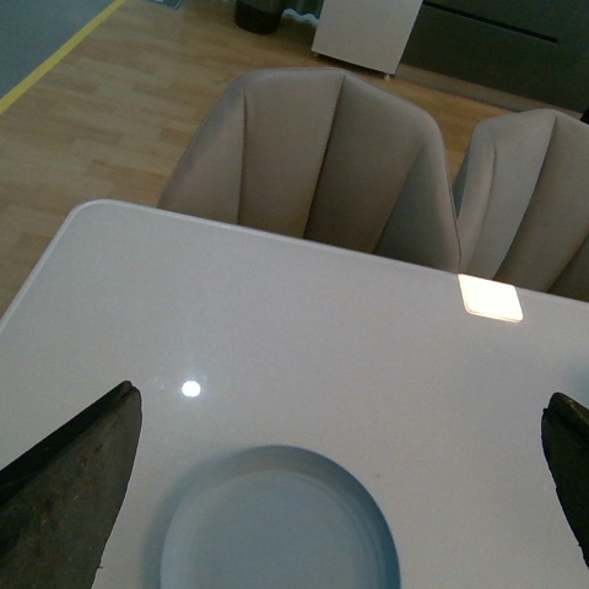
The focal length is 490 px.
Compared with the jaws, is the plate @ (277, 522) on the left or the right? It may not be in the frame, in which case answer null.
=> Left.
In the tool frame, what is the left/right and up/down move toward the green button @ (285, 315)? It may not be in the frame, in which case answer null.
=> null
